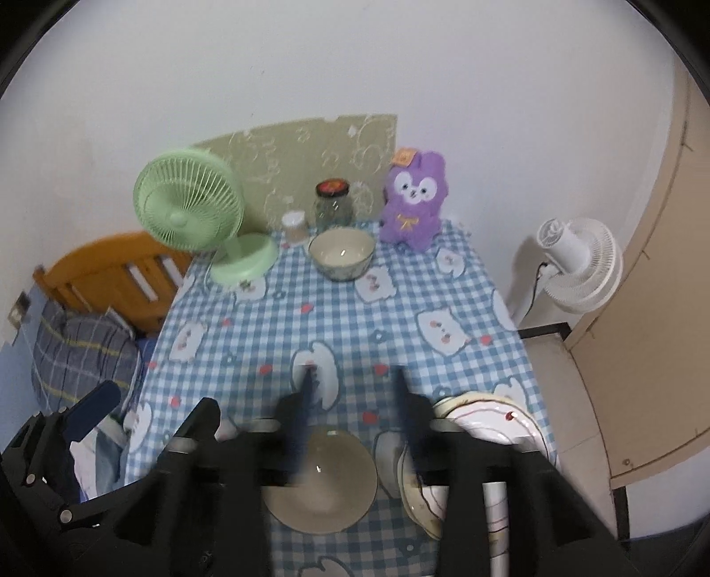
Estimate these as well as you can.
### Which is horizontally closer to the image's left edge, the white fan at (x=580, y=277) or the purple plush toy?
The purple plush toy

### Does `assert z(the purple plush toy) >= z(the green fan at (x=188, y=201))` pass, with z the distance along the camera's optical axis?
Yes

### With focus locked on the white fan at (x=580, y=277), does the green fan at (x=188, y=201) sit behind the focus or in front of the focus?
In front of the focus

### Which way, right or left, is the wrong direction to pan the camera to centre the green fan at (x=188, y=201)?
Right

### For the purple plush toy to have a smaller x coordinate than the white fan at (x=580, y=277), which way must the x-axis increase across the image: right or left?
Right

